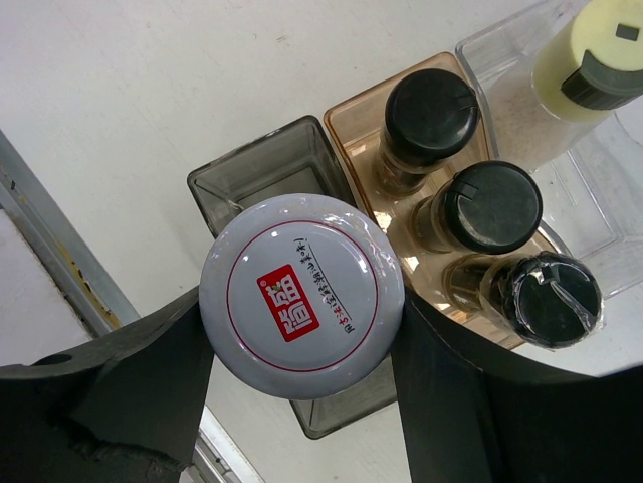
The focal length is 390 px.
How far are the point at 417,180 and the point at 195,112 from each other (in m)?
0.17

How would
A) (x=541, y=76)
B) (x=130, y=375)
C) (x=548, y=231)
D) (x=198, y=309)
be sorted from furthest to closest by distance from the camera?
(x=548, y=231) > (x=541, y=76) > (x=198, y=309) > (x=130, y=375)

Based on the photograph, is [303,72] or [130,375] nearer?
[130,375]

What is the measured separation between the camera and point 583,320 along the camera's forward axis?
0.538 ft

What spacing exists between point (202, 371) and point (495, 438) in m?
0.09

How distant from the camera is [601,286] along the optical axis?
0.886 ft

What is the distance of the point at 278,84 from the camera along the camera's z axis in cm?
28.2

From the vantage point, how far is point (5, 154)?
0.29 m

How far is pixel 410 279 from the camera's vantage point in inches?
10.78

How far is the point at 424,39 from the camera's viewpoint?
0.28m

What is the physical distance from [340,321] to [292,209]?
1.39 inches

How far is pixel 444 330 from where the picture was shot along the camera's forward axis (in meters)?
0.10

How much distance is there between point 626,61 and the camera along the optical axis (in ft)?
0.55

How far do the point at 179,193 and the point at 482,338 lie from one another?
24.3 cm

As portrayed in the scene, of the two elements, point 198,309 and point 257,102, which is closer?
point 198,309

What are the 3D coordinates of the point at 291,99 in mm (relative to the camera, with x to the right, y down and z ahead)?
(-21, -106, 281)

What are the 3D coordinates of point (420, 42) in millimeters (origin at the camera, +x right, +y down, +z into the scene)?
(71, -147, 280)

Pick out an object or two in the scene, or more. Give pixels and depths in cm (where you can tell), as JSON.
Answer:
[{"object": "white-capped jar", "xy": [302, 303], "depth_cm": 11.3}, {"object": "yellow-green-capped jar", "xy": [602, 45], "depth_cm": 16.7}, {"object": "amber bin", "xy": [354, 121], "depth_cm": 23.8}, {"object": "clear bin", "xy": [502, 60]}, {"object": "smoky bin", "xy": [263, 169], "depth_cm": 25.9}]
